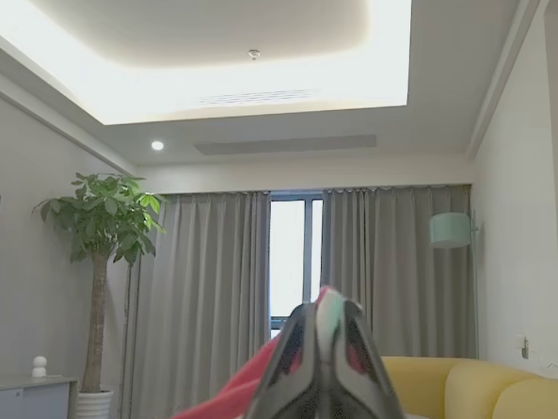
Measured from the camera, the spot at pixel (15, 243) is 3.1 m away.
The distance between the lens and the spot at pixel (373, 39) is 2.8 m.
The spot at pixel (533, 403) and the spot at pixel (494, 341) sit about 1.9 m from each other.
The z-distance from the camera to the spot at pixel (164, 73) is 3.4 m.
The spot at pixel (533, 403) sits 1.1 m from the camera.
The spot at pixel (63, 41) sits 3.1 m from the camera.
Of the spot at pixel (26, 136) and the spot at pixel (494, 341), the one farther from the camera is the spot at pixel (26, 136).
